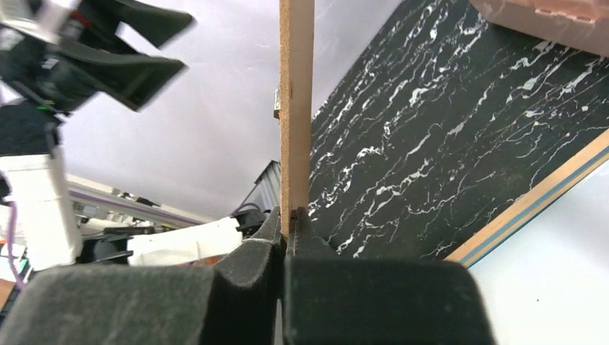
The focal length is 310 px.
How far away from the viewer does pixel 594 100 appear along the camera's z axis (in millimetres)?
366

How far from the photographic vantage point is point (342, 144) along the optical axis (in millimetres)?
704

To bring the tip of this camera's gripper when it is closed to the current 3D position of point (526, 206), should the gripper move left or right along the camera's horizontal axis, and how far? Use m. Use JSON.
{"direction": "right", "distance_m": 0.267}

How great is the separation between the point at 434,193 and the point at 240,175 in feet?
1.906

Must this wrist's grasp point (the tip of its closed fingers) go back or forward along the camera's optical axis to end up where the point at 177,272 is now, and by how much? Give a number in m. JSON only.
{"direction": "back", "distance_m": 0.116}

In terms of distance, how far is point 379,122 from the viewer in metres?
0.637

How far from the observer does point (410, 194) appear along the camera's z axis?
516mm

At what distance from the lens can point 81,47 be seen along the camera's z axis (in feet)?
1.036

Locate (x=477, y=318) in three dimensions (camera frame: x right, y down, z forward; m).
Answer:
(0.017, 0.014, 0.030)

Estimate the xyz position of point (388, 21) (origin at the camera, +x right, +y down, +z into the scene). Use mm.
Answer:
(200, -372, 746)

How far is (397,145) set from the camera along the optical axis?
57.5cm

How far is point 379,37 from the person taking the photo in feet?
2.452

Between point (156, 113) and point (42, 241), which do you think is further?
point (156, 113)

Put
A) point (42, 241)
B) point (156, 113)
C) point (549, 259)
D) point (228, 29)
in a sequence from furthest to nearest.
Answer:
point (156, 113)
point (228, 29)
point (42, 241)
point (549, 259)

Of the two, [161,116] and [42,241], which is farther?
[161,116]

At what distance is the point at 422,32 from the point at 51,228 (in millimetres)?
739

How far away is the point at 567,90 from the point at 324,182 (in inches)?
17.43

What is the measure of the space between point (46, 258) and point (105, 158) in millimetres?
368

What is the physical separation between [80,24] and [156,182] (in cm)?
54.4

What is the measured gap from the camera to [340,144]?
2.330 ft

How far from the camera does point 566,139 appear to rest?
0.372m

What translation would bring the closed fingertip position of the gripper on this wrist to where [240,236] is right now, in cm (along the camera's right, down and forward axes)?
(-11.5, 9.8, 44.6)

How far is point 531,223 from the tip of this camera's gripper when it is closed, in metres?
0.352

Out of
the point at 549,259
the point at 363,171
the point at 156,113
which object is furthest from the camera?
the point at 156,113

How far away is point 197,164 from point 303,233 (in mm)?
800

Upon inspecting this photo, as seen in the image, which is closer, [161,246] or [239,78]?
[161,246]

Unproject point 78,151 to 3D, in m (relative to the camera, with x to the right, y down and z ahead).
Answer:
(-0.539, -0.058, 0.733)
